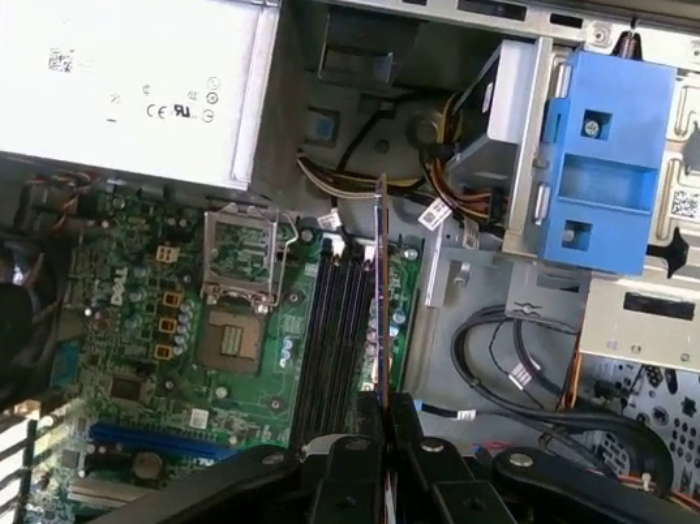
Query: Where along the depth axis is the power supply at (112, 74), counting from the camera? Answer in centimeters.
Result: 20.8
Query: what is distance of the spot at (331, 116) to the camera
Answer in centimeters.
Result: 35.9
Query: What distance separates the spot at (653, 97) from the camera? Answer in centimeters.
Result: 19.5
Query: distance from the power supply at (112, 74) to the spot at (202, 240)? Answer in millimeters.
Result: 158
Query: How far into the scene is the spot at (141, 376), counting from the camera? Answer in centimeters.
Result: 35.5
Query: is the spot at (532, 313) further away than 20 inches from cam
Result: no
